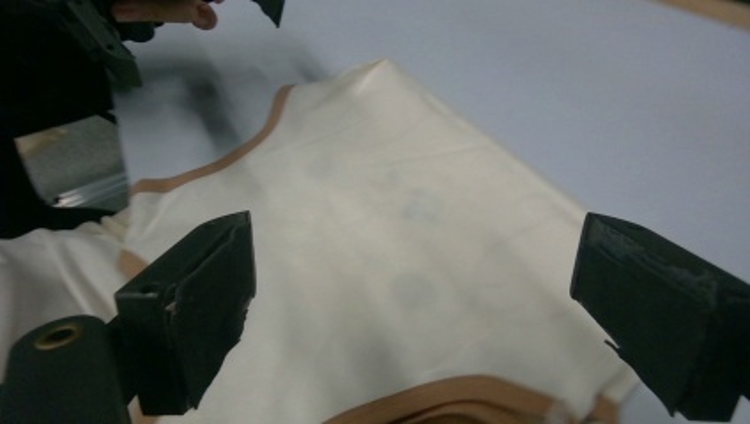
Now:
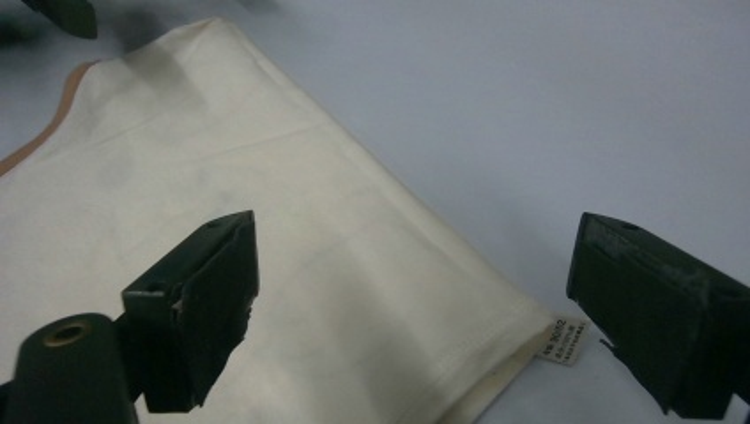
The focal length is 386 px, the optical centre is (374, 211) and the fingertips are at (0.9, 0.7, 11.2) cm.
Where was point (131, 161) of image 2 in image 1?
[333, 160]
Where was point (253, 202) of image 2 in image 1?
[442, 198]
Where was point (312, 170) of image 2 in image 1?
[486, 178]
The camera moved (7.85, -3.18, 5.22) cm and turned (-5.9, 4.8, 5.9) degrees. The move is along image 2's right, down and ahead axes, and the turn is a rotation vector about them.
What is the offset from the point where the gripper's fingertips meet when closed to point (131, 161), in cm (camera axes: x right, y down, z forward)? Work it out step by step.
In image 1: (333, 160)
Lens distortion: small
With the camera's turn undone = (333, 160) rotated by (5.9, -4.8, -5.9) degrees = (292, 124)
Disparity in x = 292 − 131 = 161 px
Pixels from centre = 292 − 374 = -82 px
Depth = (focal length × move right − pixels from centre × move ahead) / disparity = (386 × 7.85 − (-82) × 5.22) / 161 = (3030.1 − (-428.04)) / 161 = 3458.14 / 161 = 21.5 cm
Right of the camera = (x − centre x) × depth / focal length = (131 − 374) × 21.5 / 386 = -13.5 cm
Down from the camera = (y − centre y) × depth / focal length = (161 − 211) × 21.5 / 386 = -2.8 cm
From the fingertips = (right, down, depth) − fingertips = (-13.5, -2.8, 21.5) − (0.9, 0.7, 11.2) = (-14.4, -3.5, 10.3) cm
Between the fingers? no
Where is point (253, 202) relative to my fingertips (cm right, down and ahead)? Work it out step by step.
In image 1: (442, 198)
Lens distortion: small
With the camera's turn undone = (442, 198) rotated by (5.9, -4.8, -5.9) degrees = (406, 153)
Disparity in x = 406 − 253 = 153 px
Pixels from centre = 406 − 374 = 32 px
Depth = (focal length × move right − pixels from centre × move ahead) / disparity = (386 × 7.85 − 32 × 5.22) / 153 = (3030.1 − 167.04) / 153 = 2863.06 / 153 = 18.7 cm
Right of the camera = (x − centre x) × depth / focal length = (253 − 374) × 18.7 / 386 = -5.9 cm
Down from the camera = (y − centre y) × depth / focal length = (202 − 211) × 18.7 / 386 = -0.4 cm
From the fingertips = (right, down, depth) − fingertips = (-5.9, -0.4, 18.7) − (0.9, 0.7, 11.2) = (-6.8, -1.1, 7.5) cm
Between the fingers? no
